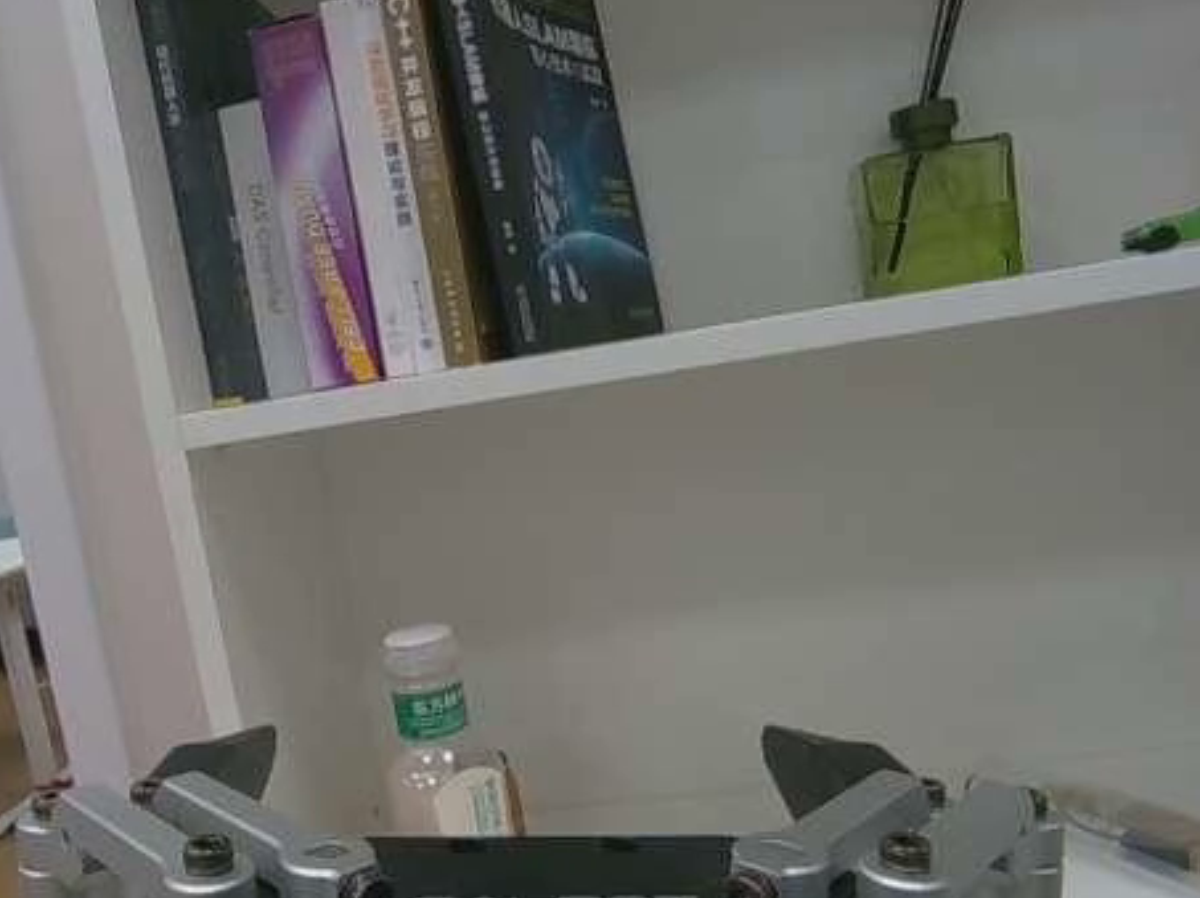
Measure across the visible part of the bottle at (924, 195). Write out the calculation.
Actual span: about 9.2 cm
Opposite edges: (861, 202), (1014, 187)
Span in the image = sqrt((1014 - 861)^2 + (202 - 187)^2) = 154 px
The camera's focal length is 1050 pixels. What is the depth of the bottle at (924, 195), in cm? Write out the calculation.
Distance from the camera = focal length * actual span / span in the image = 1050 * 9.2 / 154 = 62.7 cm
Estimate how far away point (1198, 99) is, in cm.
66.9
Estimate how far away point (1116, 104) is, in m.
0.68
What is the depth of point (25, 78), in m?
0.78
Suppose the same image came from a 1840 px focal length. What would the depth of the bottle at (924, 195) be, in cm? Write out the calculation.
Distance from the camera = focal length * actual span / span in the image = 1840 * 9.2 / 154 = 109.9 cm
